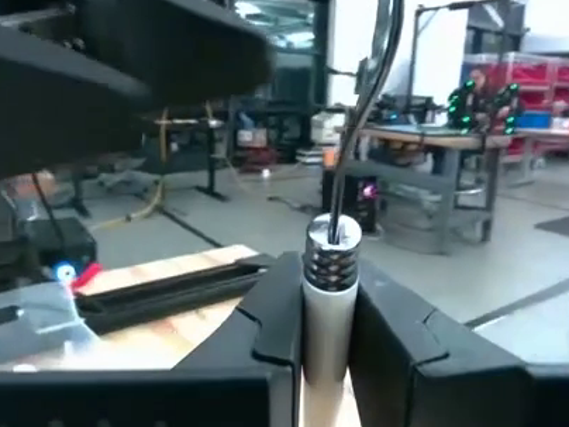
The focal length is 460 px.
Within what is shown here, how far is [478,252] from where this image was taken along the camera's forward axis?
3310 mm

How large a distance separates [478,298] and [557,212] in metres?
2.419

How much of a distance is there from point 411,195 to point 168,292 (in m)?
3.377

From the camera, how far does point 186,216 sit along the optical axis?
156.76 inches

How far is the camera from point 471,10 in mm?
4399

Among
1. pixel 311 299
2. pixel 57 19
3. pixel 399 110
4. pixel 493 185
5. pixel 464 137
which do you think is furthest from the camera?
pixel 399 110

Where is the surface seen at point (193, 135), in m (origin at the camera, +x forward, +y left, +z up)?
(4.831, 0.960, 0.822)

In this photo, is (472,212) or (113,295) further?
(472,212)

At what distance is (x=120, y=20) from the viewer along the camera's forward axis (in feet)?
0.378

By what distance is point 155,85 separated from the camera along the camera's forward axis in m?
0.118

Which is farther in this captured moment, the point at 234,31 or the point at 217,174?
the point at 217,174

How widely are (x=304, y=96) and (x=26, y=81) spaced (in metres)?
5.707

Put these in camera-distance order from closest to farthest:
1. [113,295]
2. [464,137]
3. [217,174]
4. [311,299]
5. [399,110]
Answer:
[311,299]
[113,295]
[464,137]
[399,110]
[217,174]

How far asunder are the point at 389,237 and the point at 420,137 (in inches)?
32.81

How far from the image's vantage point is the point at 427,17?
4159 mm

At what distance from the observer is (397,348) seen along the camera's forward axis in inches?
2.54

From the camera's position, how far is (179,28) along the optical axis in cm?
10.4

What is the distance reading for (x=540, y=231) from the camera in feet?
12.484

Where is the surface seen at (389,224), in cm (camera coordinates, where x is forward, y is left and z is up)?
(386.9, -88.3, -9.1)

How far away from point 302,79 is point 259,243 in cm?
289.7

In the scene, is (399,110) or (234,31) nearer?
(234,31)

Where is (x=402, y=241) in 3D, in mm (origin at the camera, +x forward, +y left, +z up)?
(3535, -904, -213)

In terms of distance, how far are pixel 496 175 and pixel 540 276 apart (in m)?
0.930
